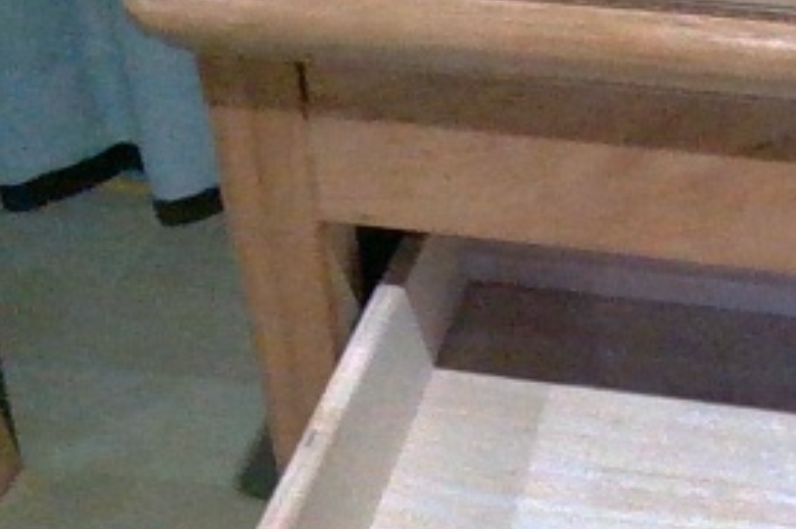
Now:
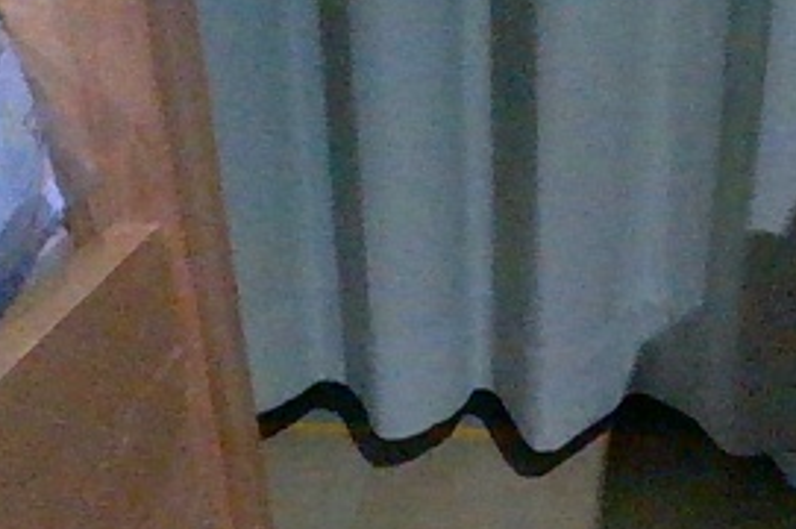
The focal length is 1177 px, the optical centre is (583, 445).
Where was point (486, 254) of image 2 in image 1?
hidden
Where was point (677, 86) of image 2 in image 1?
out of view
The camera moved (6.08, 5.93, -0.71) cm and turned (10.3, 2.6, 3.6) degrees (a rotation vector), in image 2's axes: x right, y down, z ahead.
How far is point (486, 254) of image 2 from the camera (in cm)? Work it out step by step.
Same point in image 1: hidden, so can't triangulate
Depth by eye ≈ 98.4 cm
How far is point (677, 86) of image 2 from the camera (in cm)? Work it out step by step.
Same point in image 1: out of view, so can't triangulate
Depth by eye ≈ 89.6 cm
